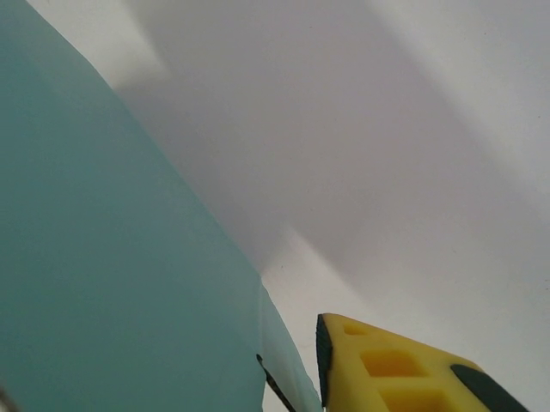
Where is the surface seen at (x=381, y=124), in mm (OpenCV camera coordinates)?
(66, -51, 211)

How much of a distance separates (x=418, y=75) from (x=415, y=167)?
0.059 metres

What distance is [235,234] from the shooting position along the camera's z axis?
209 mm

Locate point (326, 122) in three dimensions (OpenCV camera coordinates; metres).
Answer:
(0.031, -0.052, 0.211)

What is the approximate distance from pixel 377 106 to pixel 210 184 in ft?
0.381

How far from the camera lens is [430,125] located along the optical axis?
0.694 feet

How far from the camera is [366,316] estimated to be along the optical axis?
20.9cm

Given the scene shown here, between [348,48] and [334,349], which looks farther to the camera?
[348,48]

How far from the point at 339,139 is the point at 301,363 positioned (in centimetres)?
14.1

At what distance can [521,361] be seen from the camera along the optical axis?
0.209m

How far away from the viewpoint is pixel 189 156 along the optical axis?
0.210m

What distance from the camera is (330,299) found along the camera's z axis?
0.209 meters

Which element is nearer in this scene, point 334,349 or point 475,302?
point 334,349

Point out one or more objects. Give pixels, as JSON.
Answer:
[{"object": "card", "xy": [104, 258]}]

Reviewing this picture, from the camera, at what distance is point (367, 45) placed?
212mm

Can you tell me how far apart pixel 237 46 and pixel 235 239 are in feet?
0.398

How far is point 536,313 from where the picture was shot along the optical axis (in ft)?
0.687
